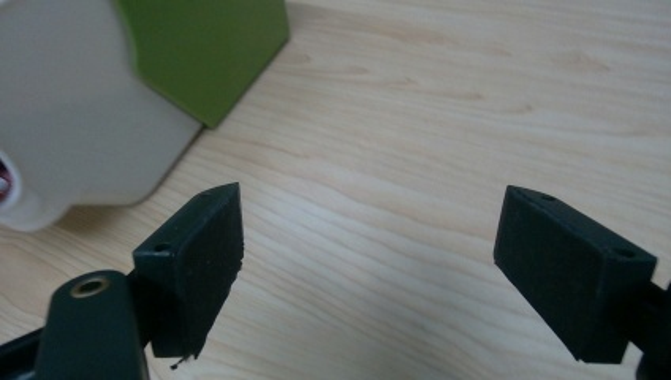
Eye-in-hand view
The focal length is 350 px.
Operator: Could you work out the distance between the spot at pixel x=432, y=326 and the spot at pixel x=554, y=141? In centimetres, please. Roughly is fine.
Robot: 14 cm
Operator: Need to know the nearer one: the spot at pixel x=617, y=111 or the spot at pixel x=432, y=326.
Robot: the spot at pixel x=432, y=326
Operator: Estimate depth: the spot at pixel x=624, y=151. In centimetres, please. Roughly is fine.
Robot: 20 cm
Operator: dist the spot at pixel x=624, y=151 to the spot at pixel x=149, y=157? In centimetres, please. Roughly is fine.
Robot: 28 cm
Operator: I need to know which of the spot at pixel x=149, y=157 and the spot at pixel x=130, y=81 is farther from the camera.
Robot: the spot at pixel x=149, y=157
